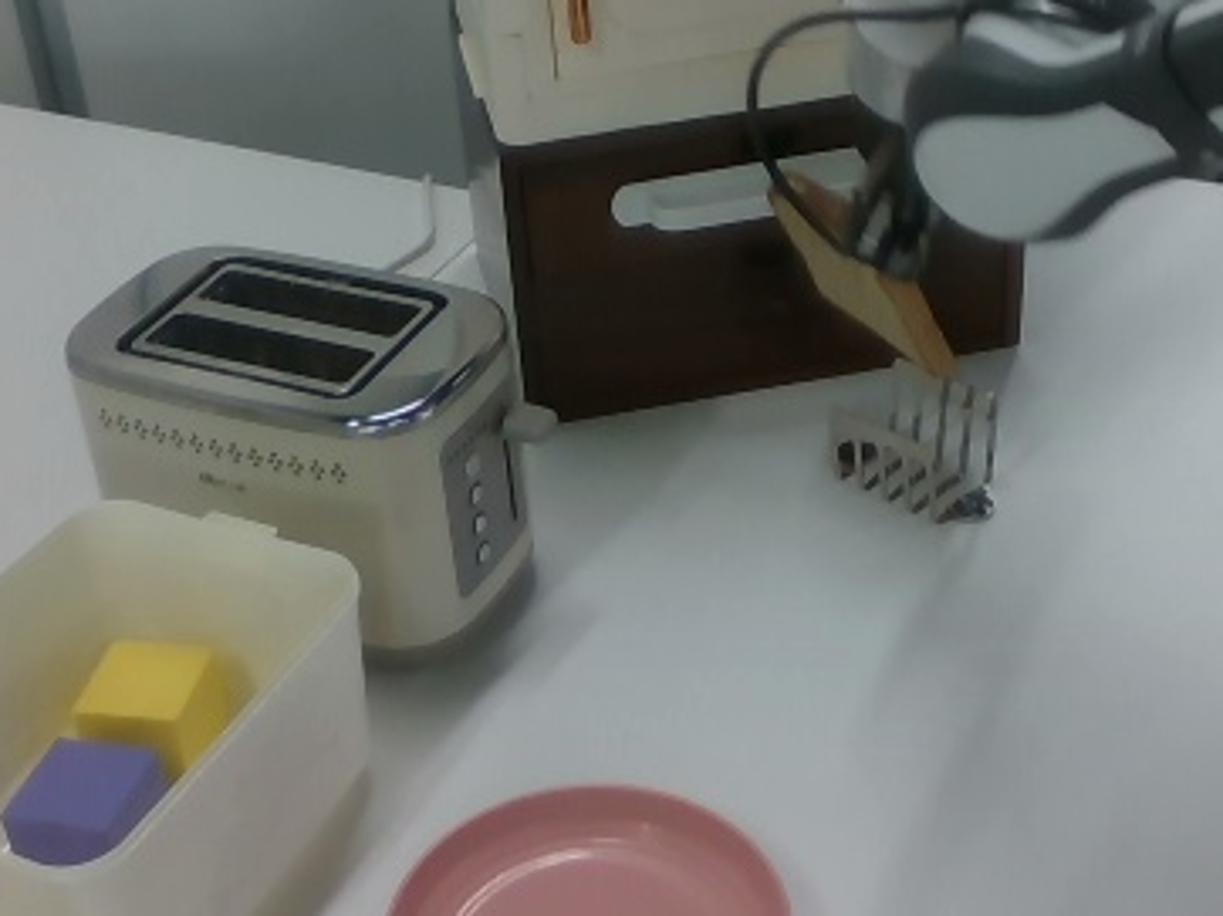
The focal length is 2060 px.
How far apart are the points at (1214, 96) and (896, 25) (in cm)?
21.7
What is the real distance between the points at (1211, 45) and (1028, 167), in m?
0.101
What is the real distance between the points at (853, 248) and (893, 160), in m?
0.060
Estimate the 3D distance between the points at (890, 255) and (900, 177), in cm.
4.7
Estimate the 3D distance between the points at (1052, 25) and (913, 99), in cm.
6.7
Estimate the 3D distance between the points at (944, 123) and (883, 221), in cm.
22.7
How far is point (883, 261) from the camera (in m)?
1.087
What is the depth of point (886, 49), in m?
0.983
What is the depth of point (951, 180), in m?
0.873
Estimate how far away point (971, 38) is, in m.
0.874
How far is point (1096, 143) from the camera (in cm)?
82.2
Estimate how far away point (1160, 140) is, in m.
0.804
